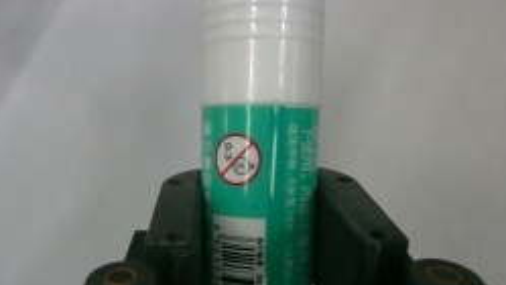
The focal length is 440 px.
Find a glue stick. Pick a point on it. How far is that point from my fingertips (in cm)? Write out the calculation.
Where the fingertips would meet: pixel (256, 204), depth ~ 11.4 cm
Glue stick: pixel (263, 27), depth ~ 6.9 cm
Ahead = object depth - fingertip depth = 6.9 - 11.4 = -4.5 cm
Right of the fingertips ~ -0.3 cm
Down from the fingertips ~ -3.1 cm
Total distance = sqrt(ahead**2 + right**2 + down**2) = sqrt((-4.5)**2 + (-0.3)**2 + (-3.1)**2) = 5.5 cm
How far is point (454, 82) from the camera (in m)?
0.152
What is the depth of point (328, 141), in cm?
15.0
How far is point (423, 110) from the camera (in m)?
0.150
